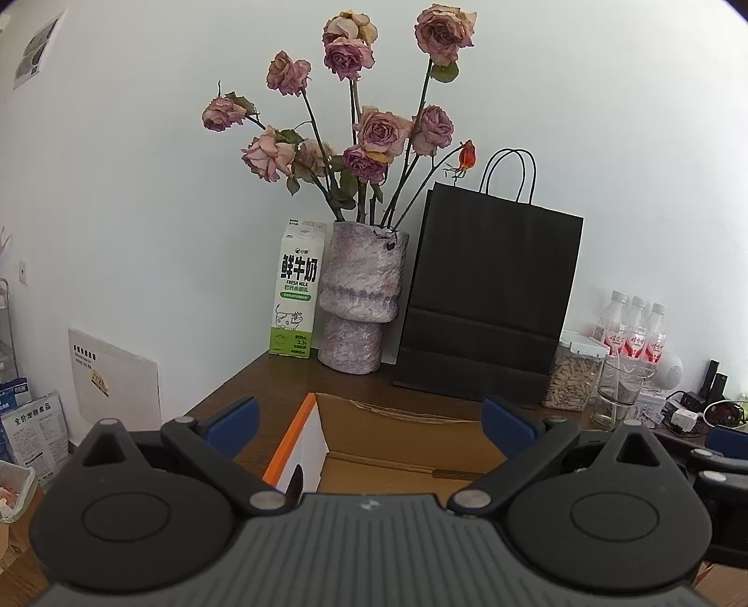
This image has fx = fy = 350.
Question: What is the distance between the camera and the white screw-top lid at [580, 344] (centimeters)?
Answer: Roughly 50.7 cm

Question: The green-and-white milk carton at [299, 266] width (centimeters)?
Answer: Roughly 6.9 cm

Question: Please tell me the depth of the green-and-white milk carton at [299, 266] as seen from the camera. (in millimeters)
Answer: Roughly 564 mm

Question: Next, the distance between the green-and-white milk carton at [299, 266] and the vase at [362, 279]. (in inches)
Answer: Roughly 4.5 in

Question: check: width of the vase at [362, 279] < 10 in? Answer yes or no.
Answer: Yes

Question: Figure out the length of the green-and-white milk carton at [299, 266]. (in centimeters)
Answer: Roughly 23.3 cm

